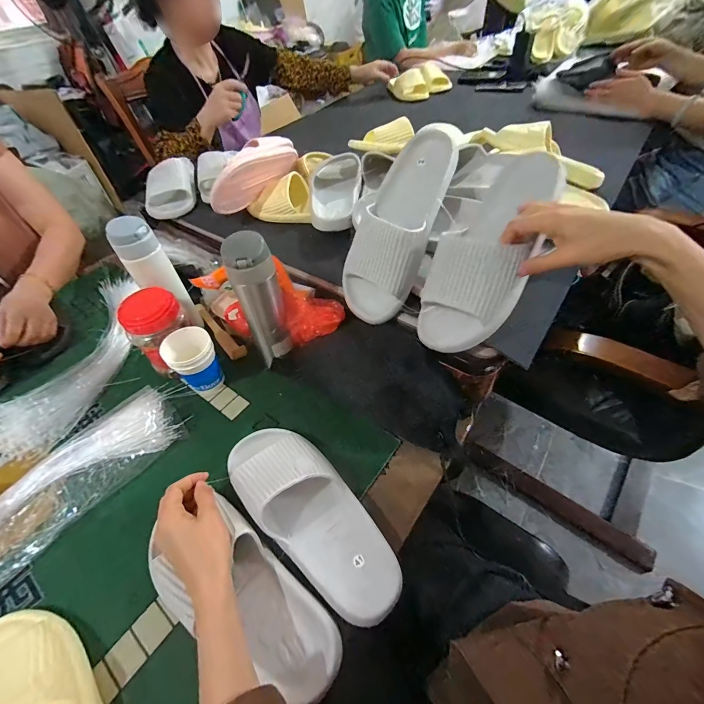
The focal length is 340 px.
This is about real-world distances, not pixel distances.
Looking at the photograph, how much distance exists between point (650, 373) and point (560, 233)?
16.09 inches

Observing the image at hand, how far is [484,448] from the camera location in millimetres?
1165

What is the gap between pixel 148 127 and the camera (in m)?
1.300

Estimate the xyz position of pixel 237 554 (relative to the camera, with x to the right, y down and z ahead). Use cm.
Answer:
(-12.9, 22.8, 37.8)

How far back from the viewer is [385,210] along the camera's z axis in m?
0.520

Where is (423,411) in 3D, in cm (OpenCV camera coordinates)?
(10.3, 8.6, 48.4)

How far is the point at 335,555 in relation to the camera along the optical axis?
38.6cm

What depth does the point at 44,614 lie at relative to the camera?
377 mm

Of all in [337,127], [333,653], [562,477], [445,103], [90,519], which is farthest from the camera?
[337,127]

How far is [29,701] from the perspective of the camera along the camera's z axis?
0.302 meters

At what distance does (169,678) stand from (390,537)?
0.266 m

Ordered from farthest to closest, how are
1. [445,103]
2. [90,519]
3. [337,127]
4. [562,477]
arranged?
[337,127]
[445,103]
[562,477]
[90,519]

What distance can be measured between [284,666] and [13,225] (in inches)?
40.56

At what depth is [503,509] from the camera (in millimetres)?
1078

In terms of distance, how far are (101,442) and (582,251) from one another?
0.651 metres

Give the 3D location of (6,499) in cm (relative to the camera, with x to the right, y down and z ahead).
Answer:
(-47.6, 20.3, 46.3)

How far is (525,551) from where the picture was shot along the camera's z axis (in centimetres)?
61.7

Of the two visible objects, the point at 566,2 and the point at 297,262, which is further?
the point at 566,2

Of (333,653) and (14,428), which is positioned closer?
(333,653)

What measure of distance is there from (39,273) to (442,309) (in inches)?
32.08

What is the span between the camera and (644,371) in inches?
23.21

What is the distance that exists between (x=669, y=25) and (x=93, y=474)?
99.12 inches
